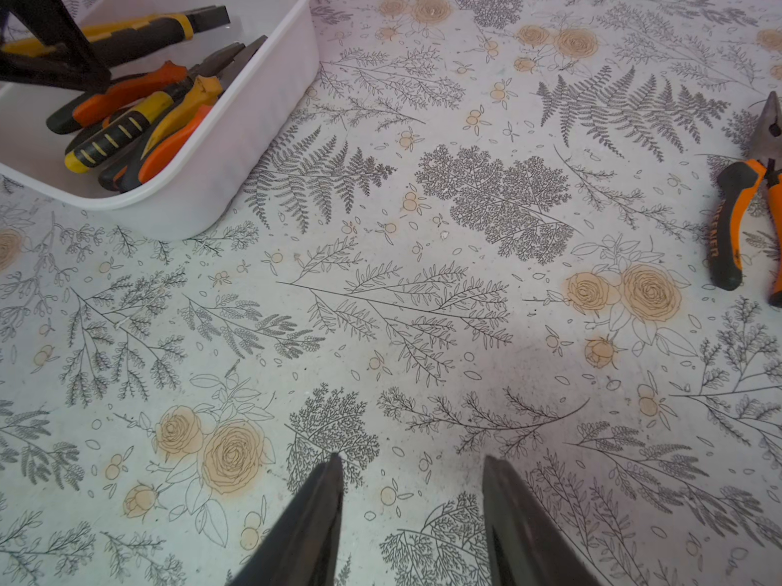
What's the lateral misalignment of the white storage box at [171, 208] relative to the jaws, in inches? Answer in JSON. Use signs: + is right.
=> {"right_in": -6.1}
What's the along-axis gap between the gripper tips and the pliers at [762, 167], in inches? Answer in JSON.
=> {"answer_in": 7.4}
What's the lateral misalignment of the pliers at [762, 167] relative to the jaws, in inches? Answer in JSON. Count right as positive.
=> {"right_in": 9.7}
How far away from the viewer does the white storage box sit, in inches? Answer in JSON.
=> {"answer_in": 8.6}
